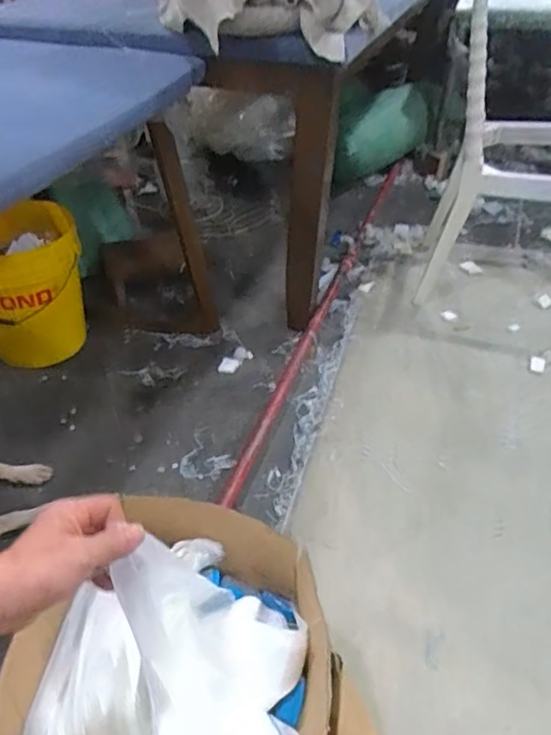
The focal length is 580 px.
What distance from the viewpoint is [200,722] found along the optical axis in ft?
2.348

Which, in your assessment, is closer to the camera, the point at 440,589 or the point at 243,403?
the point at 440,589

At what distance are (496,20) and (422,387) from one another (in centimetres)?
135.8

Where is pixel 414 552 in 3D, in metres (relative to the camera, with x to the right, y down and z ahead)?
(0.268, 0.368, 1.198)

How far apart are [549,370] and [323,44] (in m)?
0.984

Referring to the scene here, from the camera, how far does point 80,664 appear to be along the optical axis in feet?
2.335

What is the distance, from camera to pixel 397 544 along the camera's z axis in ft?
3.973

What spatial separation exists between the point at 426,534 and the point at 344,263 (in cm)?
97.6

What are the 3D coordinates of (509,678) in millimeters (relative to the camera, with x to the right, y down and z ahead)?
(376, 510, 1008)

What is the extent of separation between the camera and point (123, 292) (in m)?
1.714

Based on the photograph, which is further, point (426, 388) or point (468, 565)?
point (426, 388)

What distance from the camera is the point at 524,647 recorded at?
105.8 centimetres

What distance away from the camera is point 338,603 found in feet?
3.558

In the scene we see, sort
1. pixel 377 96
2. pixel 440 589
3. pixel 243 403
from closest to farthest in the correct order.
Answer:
pixel 440 589, pixel 243 403, pixel 377 96

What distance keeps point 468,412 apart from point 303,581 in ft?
2.845

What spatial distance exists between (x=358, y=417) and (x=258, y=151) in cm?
167.5

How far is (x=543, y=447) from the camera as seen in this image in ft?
4.598

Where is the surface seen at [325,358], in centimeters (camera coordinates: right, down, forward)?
(12.8, -2.2, 162.5)

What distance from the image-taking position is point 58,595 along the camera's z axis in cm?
43.5

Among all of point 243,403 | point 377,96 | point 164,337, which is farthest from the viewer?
point 377,96

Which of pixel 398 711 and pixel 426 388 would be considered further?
pixel 426 388

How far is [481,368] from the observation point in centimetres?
162.9

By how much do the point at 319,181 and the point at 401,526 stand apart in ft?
2.730
